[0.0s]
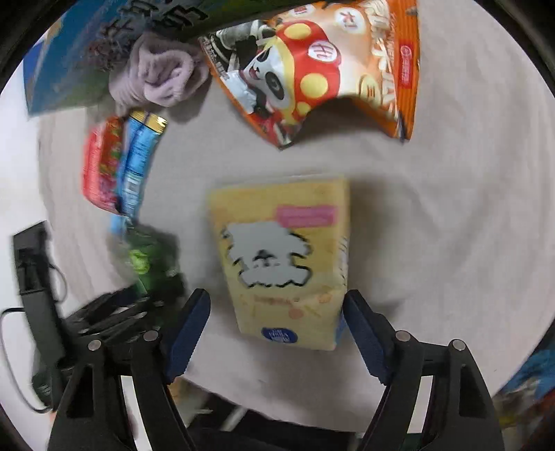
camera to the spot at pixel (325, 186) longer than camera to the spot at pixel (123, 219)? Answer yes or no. no
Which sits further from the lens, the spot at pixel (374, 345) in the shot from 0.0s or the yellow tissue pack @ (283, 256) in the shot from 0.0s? The farther one is the yellow tissue pack @ (283, 256) in the shot from 0.0s.
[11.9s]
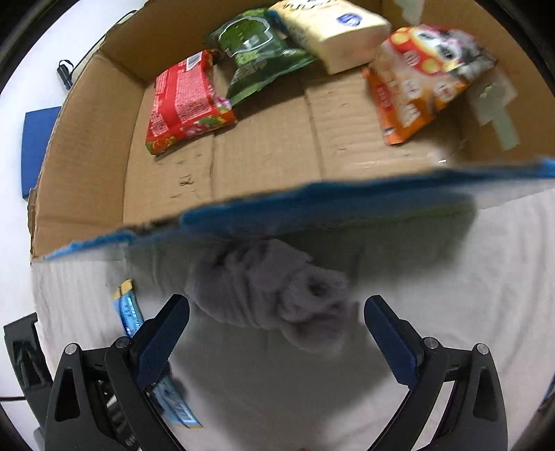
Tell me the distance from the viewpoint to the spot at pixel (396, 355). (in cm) That's 6.6 cm.
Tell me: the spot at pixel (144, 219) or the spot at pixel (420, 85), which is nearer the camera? The nearer one is the spot at pixel (420, 85).
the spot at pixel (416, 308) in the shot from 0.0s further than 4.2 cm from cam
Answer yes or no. yes
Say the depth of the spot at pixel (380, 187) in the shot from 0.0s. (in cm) Around 8.5 cm.
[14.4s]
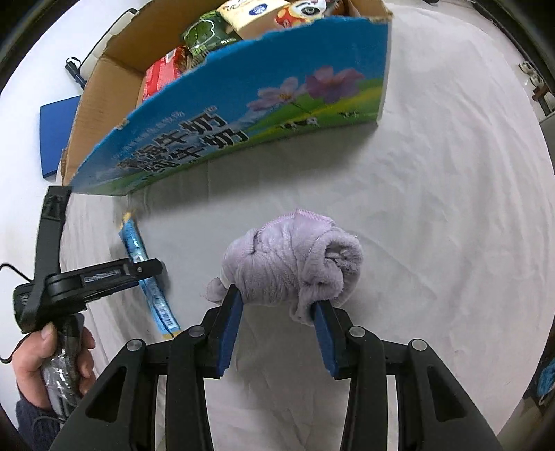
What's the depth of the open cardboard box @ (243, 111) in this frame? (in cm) 12.0 cm or so.
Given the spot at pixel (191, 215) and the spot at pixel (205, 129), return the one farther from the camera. I think the spot at pixel (191, 215).
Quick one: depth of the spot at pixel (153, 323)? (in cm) The spot at pixel (153, 323) sits about 23.2 cm away.
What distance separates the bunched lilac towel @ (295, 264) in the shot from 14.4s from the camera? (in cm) About 11.8 cm.
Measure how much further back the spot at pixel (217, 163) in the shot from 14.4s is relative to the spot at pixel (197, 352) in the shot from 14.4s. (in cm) The spot at pixel (217, 163) in the shot from 14.4s is 13.0 cm farther back.
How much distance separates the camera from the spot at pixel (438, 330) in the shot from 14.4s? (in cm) 13.0 cm.
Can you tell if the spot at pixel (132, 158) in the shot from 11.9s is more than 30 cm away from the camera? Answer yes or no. no
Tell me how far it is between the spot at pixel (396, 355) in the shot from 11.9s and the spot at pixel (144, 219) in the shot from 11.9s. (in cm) My estimate is 21.1 cm.
